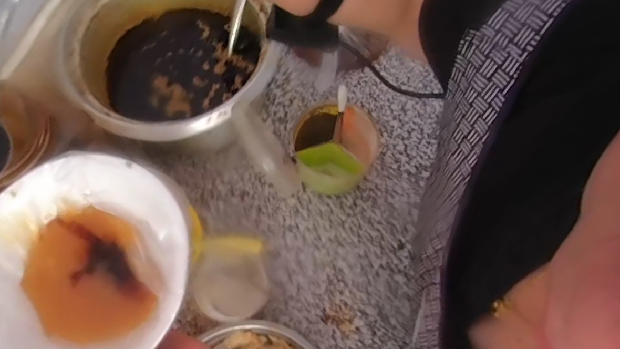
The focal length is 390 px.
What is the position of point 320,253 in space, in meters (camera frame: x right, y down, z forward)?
(0.016, 0.114, 0.564)

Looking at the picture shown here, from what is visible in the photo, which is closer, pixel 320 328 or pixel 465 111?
pixel 465 111

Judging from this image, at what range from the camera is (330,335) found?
523mm

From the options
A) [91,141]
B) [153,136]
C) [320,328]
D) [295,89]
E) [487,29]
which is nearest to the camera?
[487,29]

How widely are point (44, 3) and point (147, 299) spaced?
400 millimetres

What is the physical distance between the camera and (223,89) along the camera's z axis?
541mm

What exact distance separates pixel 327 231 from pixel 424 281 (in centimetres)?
22.2

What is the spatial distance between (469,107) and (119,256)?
0.33 meters

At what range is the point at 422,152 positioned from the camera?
2.012 feet

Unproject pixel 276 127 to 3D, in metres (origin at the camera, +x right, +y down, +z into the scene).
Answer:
(-0.055, -0.078, 0.643)

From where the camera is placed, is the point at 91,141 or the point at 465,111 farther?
the point at 91,141

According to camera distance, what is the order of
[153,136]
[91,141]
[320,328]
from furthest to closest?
[320,328]
[153,136]
[91,141]

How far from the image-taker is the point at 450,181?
322 millimetres

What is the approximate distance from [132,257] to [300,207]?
10.76 inches

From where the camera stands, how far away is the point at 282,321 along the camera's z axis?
1.747ft

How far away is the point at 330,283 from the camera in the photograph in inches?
21.67

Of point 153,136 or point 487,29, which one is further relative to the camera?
point 153,136

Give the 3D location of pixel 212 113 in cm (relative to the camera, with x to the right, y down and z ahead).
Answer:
(-11.4, -7.1, 45.5)

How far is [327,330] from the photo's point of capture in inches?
20.69

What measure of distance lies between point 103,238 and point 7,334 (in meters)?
0.10

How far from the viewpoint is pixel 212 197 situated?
59.7cm

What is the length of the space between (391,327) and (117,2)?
1.944ft

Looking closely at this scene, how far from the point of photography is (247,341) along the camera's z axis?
1.613 ft
